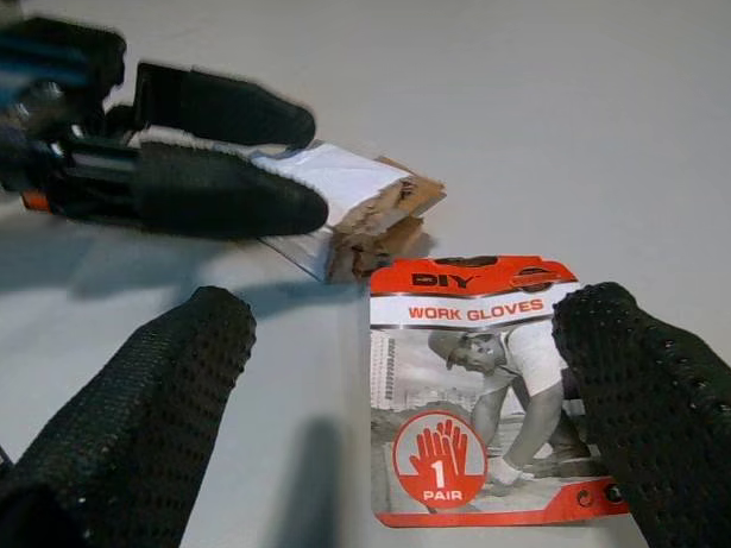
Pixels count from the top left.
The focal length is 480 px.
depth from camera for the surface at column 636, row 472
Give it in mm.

73

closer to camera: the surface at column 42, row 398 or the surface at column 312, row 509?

surface at column 312, row 509

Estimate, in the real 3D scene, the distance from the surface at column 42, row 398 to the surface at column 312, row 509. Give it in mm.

94

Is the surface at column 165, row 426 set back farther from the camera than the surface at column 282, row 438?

no

